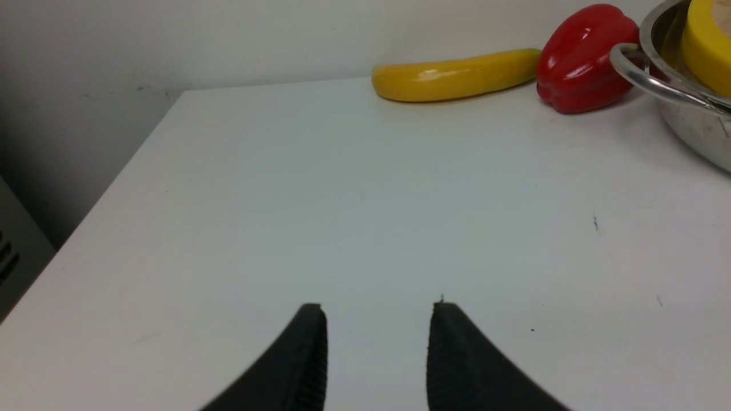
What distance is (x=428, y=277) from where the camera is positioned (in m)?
0.316

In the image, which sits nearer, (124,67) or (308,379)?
(308,379)

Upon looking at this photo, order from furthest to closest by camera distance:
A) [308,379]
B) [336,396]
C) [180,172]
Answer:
[180,172] > [336,396] > [308,379]

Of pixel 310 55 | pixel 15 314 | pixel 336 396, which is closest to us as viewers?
pixel 336 396

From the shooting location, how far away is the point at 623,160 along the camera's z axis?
394mm

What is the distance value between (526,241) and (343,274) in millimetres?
120

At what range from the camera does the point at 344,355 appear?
27.8 cm

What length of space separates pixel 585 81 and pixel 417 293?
24.5 centimetres

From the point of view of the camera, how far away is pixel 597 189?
0.370m

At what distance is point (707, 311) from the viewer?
0.910 feet

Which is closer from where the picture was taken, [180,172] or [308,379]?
[308,379]

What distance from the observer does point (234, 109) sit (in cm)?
52.3

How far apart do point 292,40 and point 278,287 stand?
0.306 m

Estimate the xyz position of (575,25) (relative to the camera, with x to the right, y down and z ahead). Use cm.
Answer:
(17.8, -16.0, 44.4)

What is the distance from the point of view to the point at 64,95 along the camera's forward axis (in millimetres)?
587

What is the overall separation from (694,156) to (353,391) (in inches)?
12.29

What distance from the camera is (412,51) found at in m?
0.529

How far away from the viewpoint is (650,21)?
410 millimetres

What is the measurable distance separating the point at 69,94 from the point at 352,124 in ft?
1.127

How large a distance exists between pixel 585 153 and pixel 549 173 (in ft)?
0.132

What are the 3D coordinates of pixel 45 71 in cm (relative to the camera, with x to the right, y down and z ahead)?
(-35.4, -15.4, 56.8)

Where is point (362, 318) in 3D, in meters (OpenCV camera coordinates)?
(-0.003, 0.061, 0.297)

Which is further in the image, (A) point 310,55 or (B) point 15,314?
(A) point 310,55
